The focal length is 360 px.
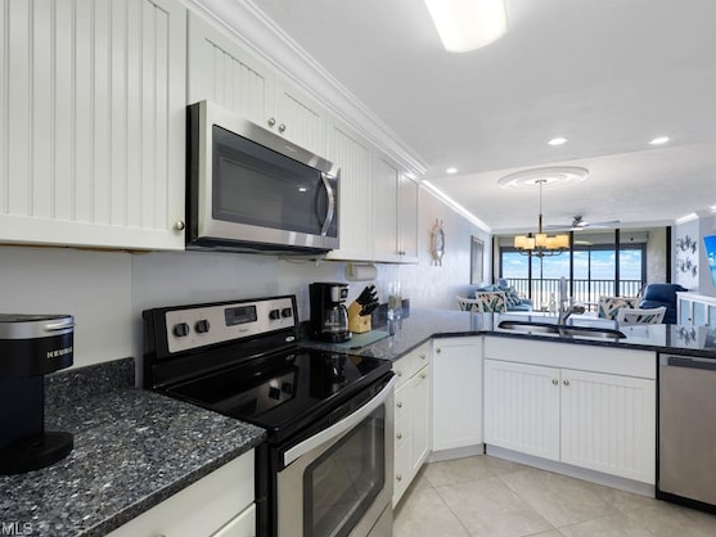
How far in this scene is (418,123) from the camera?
229 centimetres

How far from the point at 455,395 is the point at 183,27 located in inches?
91.4

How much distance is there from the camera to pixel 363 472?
1372 mm

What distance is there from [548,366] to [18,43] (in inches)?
103

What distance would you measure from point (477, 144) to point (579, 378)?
5.59ft

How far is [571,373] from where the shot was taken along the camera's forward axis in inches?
83.8

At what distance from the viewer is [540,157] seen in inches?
114

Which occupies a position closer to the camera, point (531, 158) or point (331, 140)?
point (331, 140)

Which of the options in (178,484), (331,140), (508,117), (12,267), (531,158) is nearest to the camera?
(178,484)

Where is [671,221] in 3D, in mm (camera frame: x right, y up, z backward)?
(6375, 953, -7320)

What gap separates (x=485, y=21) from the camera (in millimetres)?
1281

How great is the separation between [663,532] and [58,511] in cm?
250

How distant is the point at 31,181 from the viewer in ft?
2.59

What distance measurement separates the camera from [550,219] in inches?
291

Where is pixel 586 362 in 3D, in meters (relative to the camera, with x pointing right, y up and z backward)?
(1.33, -0.55, -2.09)

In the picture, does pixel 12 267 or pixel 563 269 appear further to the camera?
pixel 563 269

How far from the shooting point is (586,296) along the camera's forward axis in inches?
371

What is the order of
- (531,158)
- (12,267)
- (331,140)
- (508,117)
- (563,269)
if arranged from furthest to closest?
(563,269), (531,158), (508,117), (331,140), (12,267)

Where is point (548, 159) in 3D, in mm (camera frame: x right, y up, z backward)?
(1559, 890, -2949)

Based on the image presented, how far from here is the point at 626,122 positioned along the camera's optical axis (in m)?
2.23

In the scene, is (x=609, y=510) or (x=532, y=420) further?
(x=532, y=420)

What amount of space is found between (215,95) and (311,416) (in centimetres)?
109

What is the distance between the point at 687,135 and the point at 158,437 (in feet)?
11.1
